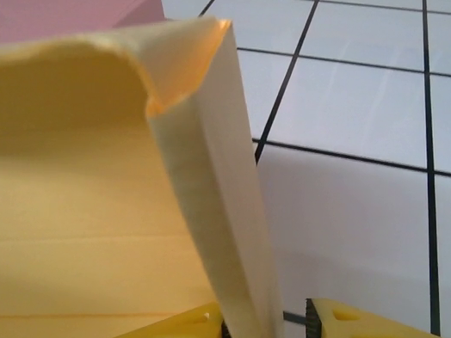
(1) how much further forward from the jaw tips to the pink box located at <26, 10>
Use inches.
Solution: The pink box located at <26, 10> lies ahead of the gripper tips, along the gripper axis, by 7.9 in.
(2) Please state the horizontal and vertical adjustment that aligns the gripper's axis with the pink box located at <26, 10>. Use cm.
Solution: To line the gripper up with the pink box located at <26, 10> in its own frame, it should move 16.9 cm left and 8.1 cm up.
